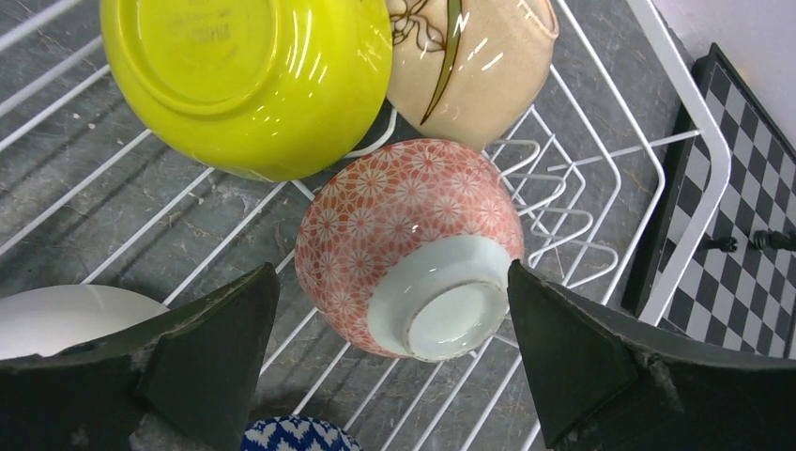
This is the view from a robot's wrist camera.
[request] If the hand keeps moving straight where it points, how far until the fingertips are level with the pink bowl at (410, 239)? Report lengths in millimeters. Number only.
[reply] 14
